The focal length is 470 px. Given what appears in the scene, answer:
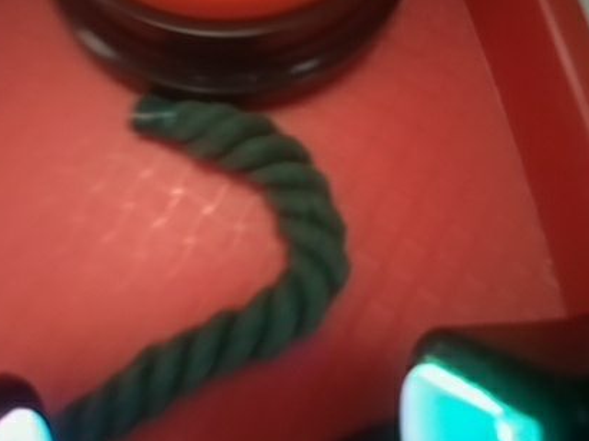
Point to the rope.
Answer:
(314,271)

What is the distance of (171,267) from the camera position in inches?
4.10

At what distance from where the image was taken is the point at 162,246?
0.10 m

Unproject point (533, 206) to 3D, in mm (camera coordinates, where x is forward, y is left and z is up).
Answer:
(117, -57, 3)

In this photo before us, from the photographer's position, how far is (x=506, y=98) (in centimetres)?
11.9

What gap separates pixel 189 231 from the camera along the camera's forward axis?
4.16 inches

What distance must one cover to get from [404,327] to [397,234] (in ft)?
0.07

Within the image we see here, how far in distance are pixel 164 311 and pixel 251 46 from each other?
0.195 ft

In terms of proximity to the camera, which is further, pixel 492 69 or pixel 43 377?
pixel 492 69

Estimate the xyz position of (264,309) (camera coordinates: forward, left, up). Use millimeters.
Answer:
(98, 6, -19)

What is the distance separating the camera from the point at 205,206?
4.21 inches

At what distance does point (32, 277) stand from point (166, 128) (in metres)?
0.05

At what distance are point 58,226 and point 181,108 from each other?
3.9cm

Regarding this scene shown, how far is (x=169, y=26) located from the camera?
0.09 meters

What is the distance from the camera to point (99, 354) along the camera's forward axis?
0.10m

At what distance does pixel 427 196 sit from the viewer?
11.4 cm
